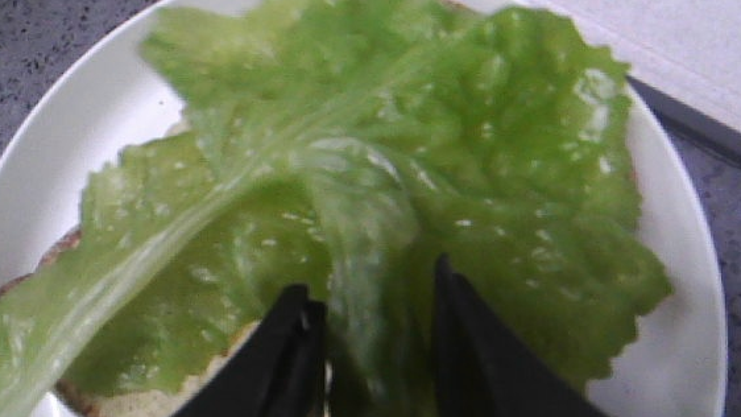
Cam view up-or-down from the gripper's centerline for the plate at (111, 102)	Up
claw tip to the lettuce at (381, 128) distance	41 millimeters
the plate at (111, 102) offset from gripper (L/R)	Left: 76 millimeters
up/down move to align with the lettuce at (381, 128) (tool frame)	Up: 28 millimeters
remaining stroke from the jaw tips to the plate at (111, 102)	82 millimeters
